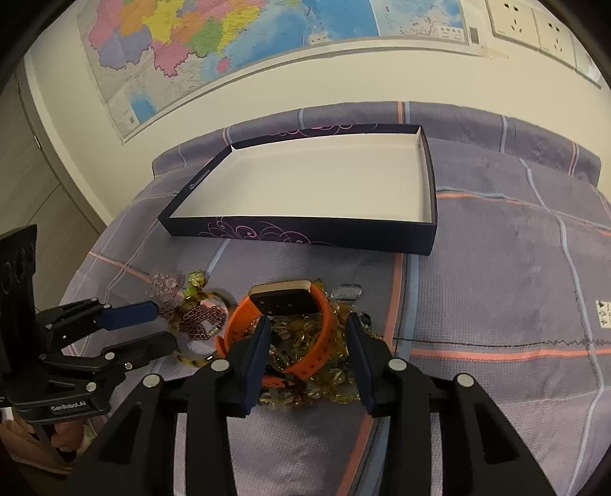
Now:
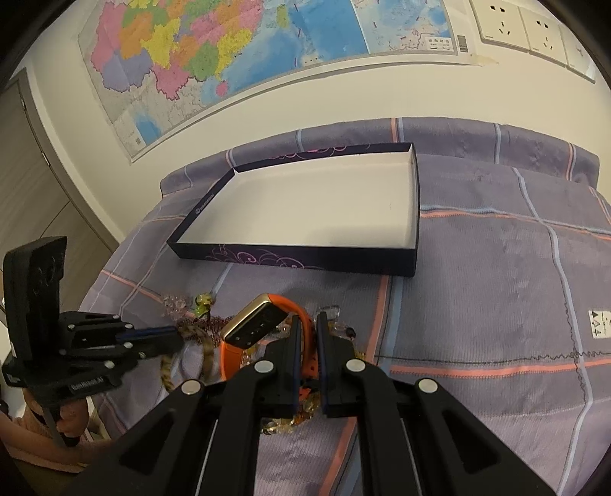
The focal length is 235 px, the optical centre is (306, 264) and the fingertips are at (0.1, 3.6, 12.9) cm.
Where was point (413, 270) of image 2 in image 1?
[430, 248]
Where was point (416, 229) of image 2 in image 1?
[434, 205]
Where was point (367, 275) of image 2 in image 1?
[380, 252]
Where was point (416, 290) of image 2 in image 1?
[432, 270]
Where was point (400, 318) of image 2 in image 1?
[418, 298]
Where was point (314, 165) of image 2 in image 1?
[318, 143]
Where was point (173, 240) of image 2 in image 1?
[166, 215]
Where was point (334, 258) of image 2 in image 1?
[345, 233]
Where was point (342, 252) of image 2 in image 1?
[354, 225]
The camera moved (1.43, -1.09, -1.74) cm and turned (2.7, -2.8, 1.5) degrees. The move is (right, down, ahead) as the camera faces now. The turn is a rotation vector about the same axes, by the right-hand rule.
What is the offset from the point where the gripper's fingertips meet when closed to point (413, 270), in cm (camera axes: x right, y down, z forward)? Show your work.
Match in image 1: (430, 248)
Lens distortion: too large to triangulate
Depth by eye ~ 16.1 cm
Right of the camera ~ 7.9 cm
Down from the camera ~ 0.5 cm
Offset = (right, down, depth) - fingertips = (7.9, 0.5, 16.1) - (0.1, 3.6, 12.9) = (7.8, -3.1, 3.2) cm
Would the fingertips close on that exact spot? no
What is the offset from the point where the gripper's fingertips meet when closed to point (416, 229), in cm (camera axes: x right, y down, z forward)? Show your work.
Match in image 1: (434, 205)
Lens distortion: too large to triangulate
Depth by eye ~ 16.0 cm
Right of the camera ~ 8.2 cm
Down from the camera ~ -2.6 cm
Offset = (right, down, depth) - fingertips = (8.2, -2.6, 16.0) - (0.1, 3.6, 12.9) = (8.1, -6.2, 3.1) cm
Would the fingertips close on that exact spot? no
